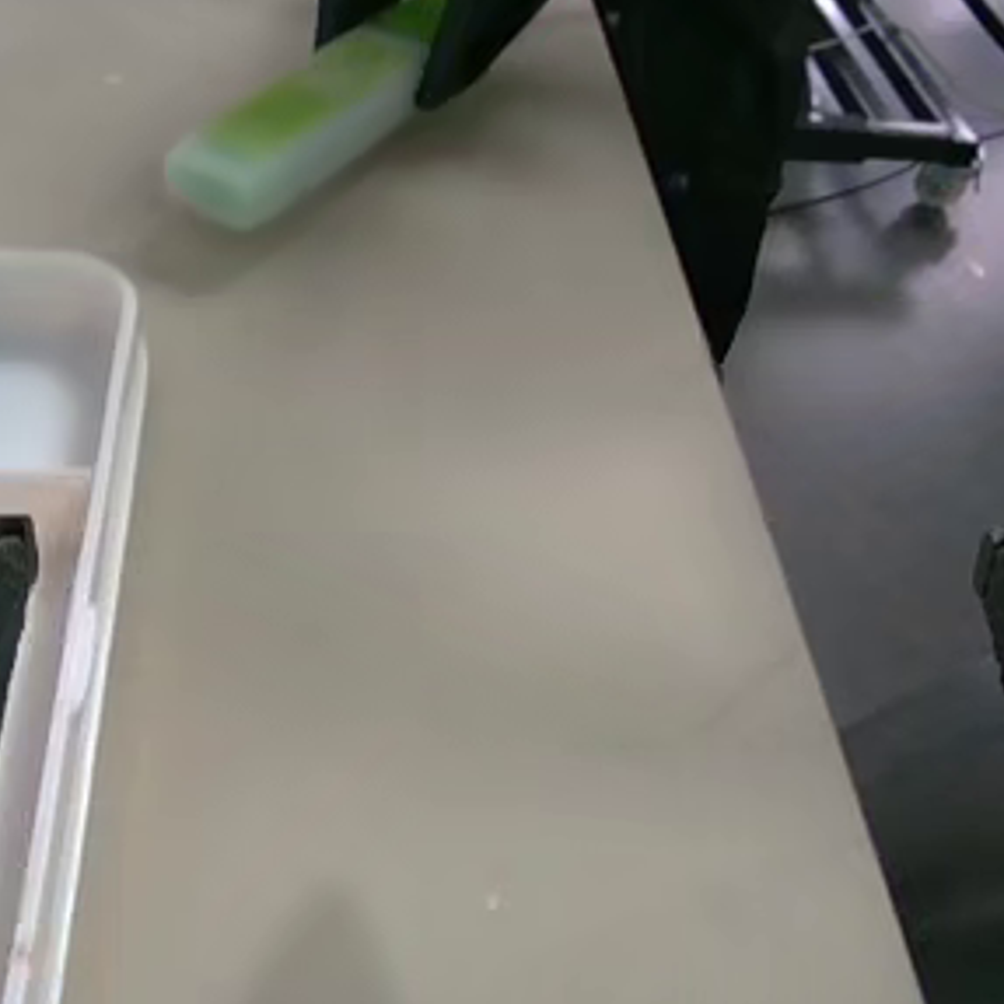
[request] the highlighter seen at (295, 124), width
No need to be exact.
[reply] Maybe 26 millimeters.
